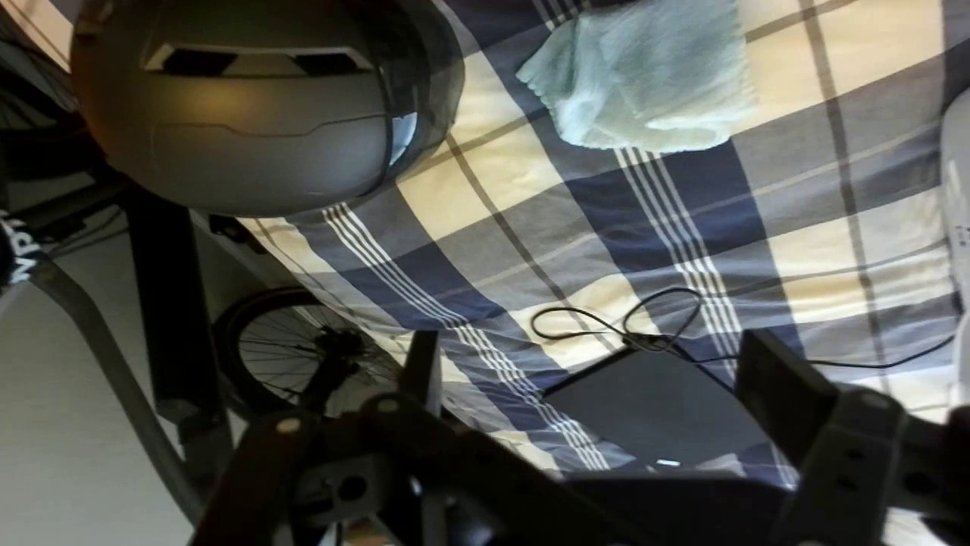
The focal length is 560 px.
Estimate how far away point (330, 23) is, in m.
0.397
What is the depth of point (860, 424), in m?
0.105
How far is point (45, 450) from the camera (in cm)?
96.2
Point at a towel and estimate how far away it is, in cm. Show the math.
Pixel: (638, 74)
Edge pixels: (530, 87), (748, 67)
Size in the image = √((748 - 530)² + (87 - 67)²) = 219 px
Actual size ≈ 17.7 cm
Distance from the camera = focal length × actual size / size in the image = 560 × 17.7 / 219 = 45.3 cm
